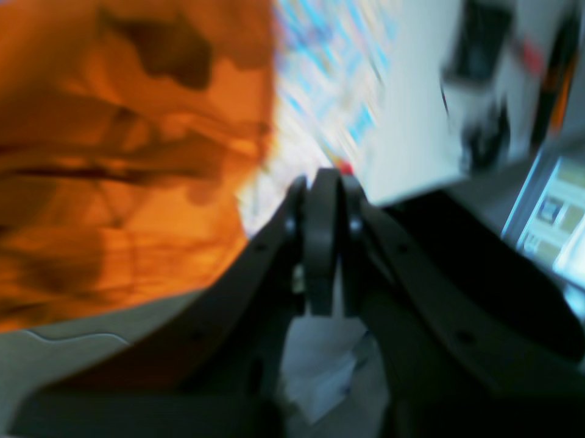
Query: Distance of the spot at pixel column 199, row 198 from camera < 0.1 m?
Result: no
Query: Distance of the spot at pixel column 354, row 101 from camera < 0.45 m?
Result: yes
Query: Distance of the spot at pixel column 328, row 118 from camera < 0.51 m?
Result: yes
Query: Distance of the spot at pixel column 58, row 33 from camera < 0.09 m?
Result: no
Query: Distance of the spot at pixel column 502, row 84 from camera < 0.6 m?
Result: yes
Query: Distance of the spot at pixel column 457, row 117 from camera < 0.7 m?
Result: yes
